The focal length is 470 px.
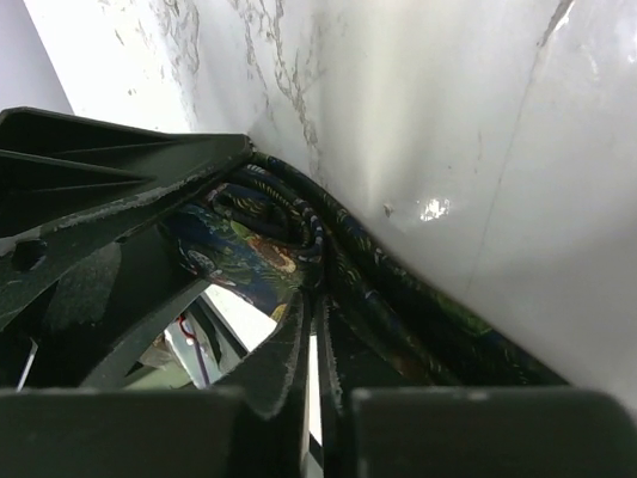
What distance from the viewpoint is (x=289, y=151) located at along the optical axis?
0.148 meters

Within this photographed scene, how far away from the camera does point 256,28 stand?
0.431 ft

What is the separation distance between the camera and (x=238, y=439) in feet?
0.119

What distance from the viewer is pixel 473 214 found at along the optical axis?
95 millimetres

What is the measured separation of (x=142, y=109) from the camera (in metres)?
0.282

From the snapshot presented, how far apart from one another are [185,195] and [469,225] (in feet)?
0.300

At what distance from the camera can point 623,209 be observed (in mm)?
69

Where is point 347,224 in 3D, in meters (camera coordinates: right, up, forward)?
(0.008, 0.004, 0.134)

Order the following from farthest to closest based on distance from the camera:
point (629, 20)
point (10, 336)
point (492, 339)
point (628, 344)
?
point (10, 336)
point (492, 339)
point (628, 344)
point (629, 20)

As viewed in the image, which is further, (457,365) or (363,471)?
(457,365)

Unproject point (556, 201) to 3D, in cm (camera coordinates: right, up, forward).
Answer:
(4.0, 0.6, 7.7)

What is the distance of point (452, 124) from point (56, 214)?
0.115 metres

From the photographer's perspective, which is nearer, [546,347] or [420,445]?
[420,445]

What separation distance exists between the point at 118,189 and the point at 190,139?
0.033 meters

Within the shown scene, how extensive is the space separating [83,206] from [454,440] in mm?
136

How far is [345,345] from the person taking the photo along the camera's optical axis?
0.325 feet

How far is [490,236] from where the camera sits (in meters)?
0.093

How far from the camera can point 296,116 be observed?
5.31 inches

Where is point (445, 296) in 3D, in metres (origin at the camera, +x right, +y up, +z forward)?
(0.031, -0.014, 0.114)

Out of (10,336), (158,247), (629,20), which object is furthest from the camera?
(158,247)

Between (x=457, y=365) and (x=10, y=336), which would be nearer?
(x=457, y=365)

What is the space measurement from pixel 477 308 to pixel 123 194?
0.106 m

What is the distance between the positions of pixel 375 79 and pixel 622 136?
5.1 cm
